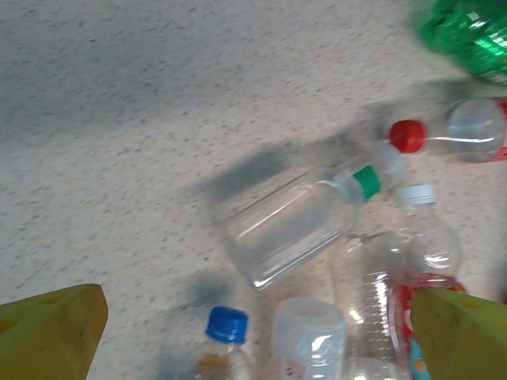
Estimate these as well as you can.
the blue-capped bottle @ <220, 359> gripper-relative location ... Left by 0.031 m; down by 0.171 m; forward by 0.096 m.
the green bottle @ <463, 29> gripper-relative location ... Right by 0.187 m; up by 0.076 m; forward by 0.253 m.
the red-labelled bottle @ <470, 134> lateral position vs fingertips ... Right by 0.189 m.
the red-labelled bottle @ <470, 134> depth along approach from the gripper tips ... 0.201 m.
